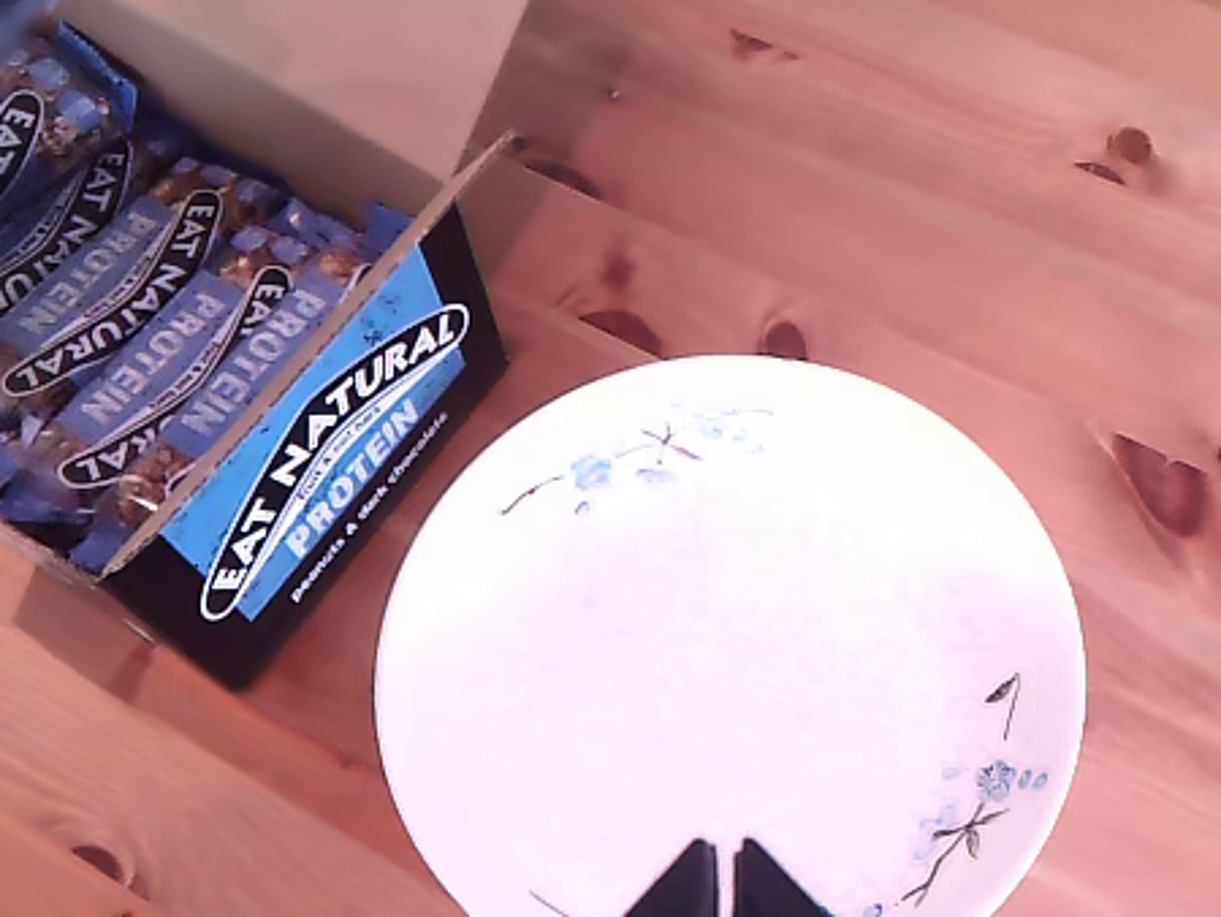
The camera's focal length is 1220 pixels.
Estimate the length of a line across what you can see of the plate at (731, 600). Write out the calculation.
Actual size ≈ 19.3 cm
Opposite edges: (378, 663), (1084, 669)
Size in the image = √((1084 − 378)² + (669 − 663)²) = 706 px
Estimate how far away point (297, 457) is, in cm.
33.4
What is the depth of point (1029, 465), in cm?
39.4
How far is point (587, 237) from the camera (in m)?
0.437
